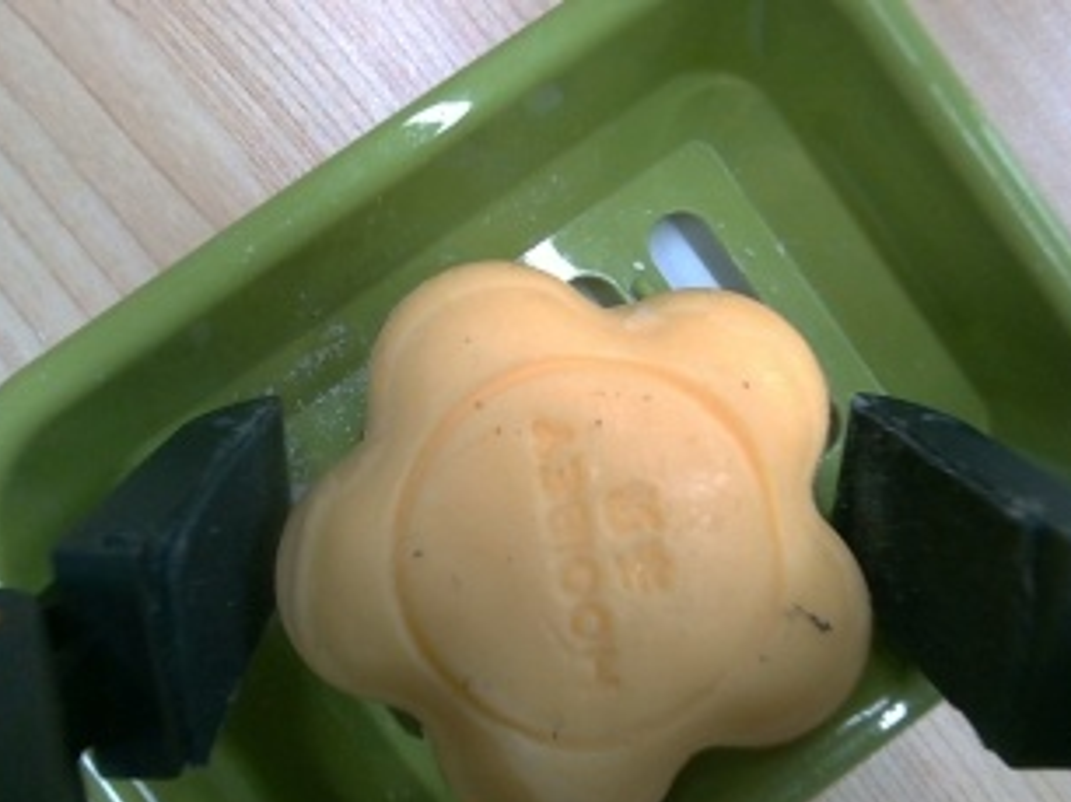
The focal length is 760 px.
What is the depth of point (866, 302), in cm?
10.4
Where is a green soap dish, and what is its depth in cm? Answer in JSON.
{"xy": [43, 436], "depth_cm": 8.2}
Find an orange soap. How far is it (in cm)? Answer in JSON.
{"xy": [575, 541], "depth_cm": 6.6}
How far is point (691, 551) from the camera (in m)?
0.067
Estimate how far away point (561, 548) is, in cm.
6.6
